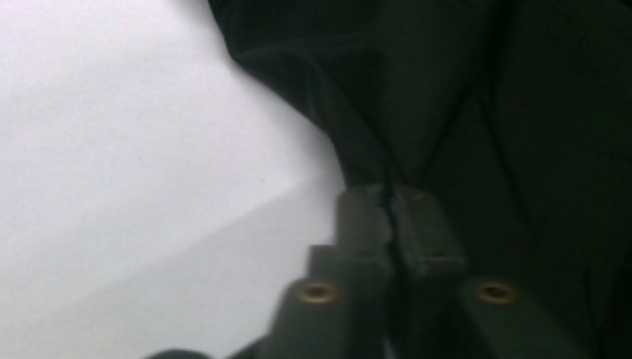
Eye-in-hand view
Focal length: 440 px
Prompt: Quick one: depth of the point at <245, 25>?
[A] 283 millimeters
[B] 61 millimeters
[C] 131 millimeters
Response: [C] 131 millimeters

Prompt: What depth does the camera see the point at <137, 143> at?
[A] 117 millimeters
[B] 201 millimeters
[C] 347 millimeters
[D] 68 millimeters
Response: [A] 117 millimeters

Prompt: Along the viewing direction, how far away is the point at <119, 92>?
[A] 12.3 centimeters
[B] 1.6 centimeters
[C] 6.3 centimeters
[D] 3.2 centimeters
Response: [A] 12.3 centimeters

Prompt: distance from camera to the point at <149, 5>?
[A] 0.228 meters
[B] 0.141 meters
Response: [B] 0.141 meters

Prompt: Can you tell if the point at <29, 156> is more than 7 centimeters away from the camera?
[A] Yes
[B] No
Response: [A] Yes

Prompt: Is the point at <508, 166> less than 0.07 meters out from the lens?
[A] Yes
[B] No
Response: [B] No

